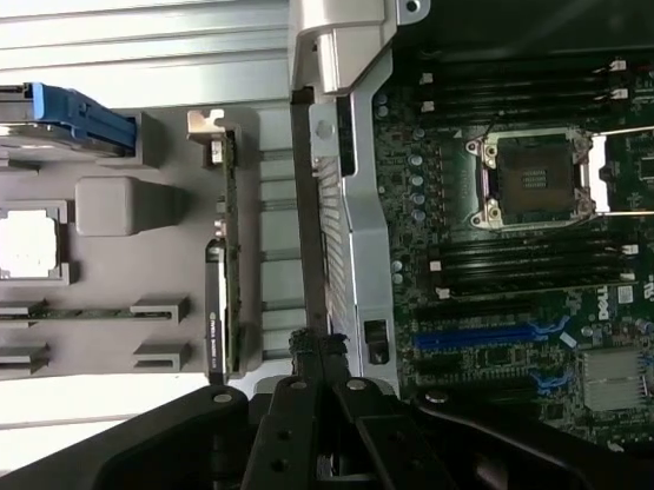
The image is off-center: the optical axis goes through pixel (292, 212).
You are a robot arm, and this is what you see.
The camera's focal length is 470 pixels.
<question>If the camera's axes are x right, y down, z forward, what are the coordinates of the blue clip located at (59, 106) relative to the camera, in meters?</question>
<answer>(-0.106, -0.048, 0.210)</answer>
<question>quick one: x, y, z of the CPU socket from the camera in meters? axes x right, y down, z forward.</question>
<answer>(0.183, -0.031, 0.350)</answer>
